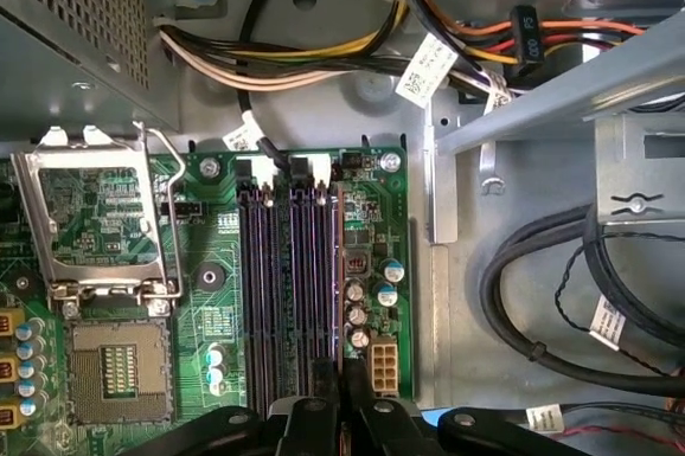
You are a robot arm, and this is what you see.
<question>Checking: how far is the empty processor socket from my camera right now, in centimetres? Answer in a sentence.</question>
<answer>The range from the camera to the empty processor socket is 18.7 centimetres.</answer>
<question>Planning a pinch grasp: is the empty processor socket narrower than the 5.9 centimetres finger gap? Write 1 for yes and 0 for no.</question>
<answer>1</answer>
